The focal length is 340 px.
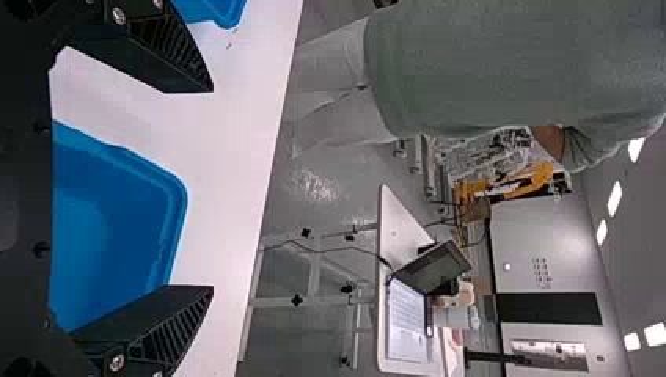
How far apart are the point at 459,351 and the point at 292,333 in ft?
2.793

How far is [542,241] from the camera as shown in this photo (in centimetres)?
785.4

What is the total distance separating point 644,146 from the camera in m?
4.611

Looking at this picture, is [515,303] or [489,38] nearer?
[489,38]

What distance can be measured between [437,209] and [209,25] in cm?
469.7

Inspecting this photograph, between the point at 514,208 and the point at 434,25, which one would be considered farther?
the point at 514,208

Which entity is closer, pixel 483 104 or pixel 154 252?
pixel 154 252

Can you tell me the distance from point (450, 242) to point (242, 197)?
763mm

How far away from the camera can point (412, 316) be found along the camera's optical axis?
1209 millimetres

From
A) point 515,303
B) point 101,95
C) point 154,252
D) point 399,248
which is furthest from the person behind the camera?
point 515,303

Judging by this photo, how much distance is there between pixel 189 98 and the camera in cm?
44.4

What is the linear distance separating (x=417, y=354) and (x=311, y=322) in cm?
82.9

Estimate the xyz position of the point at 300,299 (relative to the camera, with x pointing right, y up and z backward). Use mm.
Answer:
(-138, -412, -1249)

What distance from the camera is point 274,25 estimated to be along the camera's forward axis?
2.089 ft

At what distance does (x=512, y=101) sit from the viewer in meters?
0.806

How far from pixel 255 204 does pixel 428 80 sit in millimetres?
547

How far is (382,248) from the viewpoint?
1105 millimetres

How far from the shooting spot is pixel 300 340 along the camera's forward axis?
5.830ft

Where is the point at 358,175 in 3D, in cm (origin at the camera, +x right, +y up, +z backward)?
(16.5, 9.4, -274.4)

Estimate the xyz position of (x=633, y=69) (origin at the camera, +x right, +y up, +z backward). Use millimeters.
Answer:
(614, 244, -704)

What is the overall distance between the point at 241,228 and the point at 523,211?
8911mm

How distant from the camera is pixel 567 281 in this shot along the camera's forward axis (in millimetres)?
7542

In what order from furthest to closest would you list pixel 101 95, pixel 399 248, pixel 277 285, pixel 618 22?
pixel 277 285 > pixel 399 248 > pixel 618 22 > pixel 101 95
